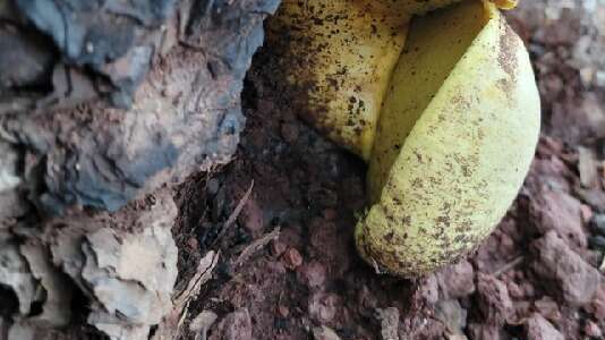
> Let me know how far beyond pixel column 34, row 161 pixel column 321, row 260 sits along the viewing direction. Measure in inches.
about 3.4 inches
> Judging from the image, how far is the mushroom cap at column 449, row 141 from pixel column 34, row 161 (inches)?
about 4.5 inches
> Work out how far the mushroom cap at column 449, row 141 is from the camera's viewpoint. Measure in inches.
about 15.8 inches
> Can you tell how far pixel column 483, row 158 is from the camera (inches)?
about 15.8 inches
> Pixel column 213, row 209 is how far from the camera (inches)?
about 16.5 inches
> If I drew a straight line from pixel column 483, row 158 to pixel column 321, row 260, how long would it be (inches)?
about 2.4 inches
